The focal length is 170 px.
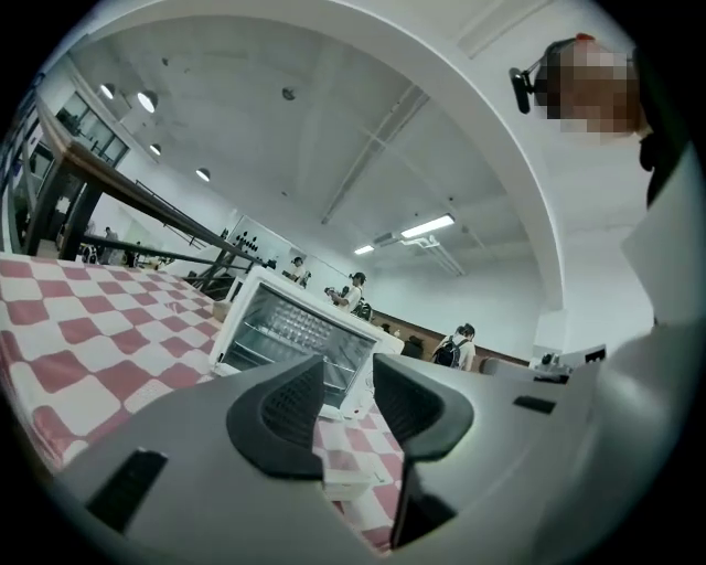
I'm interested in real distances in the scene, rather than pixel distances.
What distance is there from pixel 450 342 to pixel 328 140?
382.3 cm

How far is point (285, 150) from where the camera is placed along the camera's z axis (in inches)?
128.85

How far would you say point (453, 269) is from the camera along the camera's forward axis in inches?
130.37

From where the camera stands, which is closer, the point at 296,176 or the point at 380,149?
the point at 380,149

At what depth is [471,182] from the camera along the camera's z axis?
193.9 centimetres

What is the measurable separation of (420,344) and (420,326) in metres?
0.453

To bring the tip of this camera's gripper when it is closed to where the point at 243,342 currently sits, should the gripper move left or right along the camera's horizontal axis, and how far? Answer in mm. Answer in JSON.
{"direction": "left", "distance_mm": 299}

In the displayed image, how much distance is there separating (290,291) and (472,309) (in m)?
3.558

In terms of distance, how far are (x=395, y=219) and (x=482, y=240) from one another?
1.971 metres

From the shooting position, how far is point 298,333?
23.09 inches

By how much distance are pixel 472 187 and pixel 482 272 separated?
181.5 centimetres

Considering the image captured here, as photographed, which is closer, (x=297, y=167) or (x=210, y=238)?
(x=210, y=238)

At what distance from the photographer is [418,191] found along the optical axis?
8.910ft

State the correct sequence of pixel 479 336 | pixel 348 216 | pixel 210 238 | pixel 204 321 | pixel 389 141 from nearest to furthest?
pixel 204 321 → pixel 210 238 → pixel 389 141 → pixel 479 336 → pixel 348 216

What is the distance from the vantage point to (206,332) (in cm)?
40.5

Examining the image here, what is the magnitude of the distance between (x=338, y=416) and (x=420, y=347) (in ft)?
11.818

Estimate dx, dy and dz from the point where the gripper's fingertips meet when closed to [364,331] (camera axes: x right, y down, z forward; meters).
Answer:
(0.026, 0.082, 0.294)

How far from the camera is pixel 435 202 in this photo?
8.955ft

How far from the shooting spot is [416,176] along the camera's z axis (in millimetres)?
2443

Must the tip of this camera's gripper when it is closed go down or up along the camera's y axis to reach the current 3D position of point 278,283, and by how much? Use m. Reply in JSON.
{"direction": "up", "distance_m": 0.041}

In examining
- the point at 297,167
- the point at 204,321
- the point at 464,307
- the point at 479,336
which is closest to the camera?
the point at 204,321

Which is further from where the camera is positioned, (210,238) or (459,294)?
(459,294)

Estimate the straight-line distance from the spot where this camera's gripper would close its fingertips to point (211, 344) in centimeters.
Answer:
49.8

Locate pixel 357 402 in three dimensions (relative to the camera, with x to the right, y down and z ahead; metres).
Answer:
(0.019, 0.330, 0.378)

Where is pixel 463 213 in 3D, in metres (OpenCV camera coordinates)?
(1.980, -1.125, 2.481)

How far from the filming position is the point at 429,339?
329.2 centimetres

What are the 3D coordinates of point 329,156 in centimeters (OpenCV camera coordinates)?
(-44.7, -252.7, 299.0)
